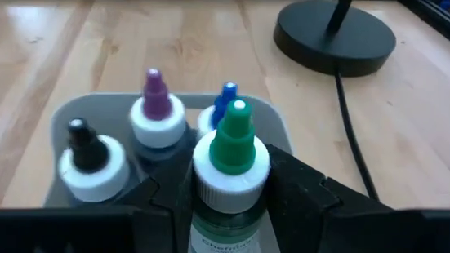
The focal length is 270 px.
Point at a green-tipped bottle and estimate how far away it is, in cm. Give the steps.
Pixel: (231, 157)
Endpoints: (215, 136), (254, 136)
Span in pixels = 254 - 215 = 39 px
Real span: about 1.2 cm
Distance from the camera = focal length * real span / span in pixels = 270 * 1.2 / 39 = 8.3 cm
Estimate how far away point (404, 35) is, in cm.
39.5
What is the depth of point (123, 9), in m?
0.412
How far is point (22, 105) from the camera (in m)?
0.266
